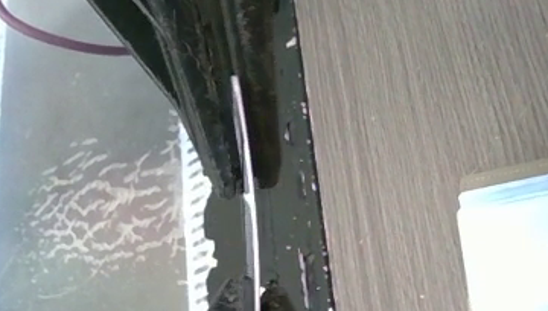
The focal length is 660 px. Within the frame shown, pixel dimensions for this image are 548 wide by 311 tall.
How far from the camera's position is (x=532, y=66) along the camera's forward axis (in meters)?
0.342

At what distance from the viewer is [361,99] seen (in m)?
0.416

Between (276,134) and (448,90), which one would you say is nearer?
(276,134)

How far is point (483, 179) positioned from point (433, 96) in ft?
0.206

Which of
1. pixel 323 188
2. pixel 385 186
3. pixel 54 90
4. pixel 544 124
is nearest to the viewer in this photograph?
pixel 544 124

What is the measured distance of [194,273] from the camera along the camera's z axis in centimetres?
47.2

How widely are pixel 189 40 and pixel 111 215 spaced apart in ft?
1.509

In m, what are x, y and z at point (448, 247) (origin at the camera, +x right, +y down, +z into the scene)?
(0.091, 0.049, 0.343)

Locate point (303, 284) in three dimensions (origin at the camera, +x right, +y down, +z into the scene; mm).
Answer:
(19, 80, 404)

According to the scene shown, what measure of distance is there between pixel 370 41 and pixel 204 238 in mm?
179

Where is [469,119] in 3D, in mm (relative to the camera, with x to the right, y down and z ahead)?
(105, -19, 358)

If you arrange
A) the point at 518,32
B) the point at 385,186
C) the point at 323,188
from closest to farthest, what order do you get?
1. the point at 518,32
2. the point at 385,186
3. the point at 323,188

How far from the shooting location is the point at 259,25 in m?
0.135

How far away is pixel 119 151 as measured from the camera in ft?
1.936

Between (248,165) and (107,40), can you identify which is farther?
(107,40)

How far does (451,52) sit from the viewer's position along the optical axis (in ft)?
1.245

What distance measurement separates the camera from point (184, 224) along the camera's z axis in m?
0.495

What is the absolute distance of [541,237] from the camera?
0.960 feet

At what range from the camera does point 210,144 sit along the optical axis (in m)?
0.141

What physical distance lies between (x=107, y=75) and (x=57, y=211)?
140 millimetres

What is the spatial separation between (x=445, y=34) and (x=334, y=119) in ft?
0.283

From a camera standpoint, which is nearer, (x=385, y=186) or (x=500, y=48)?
(x=500, y=48)

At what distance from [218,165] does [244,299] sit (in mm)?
30
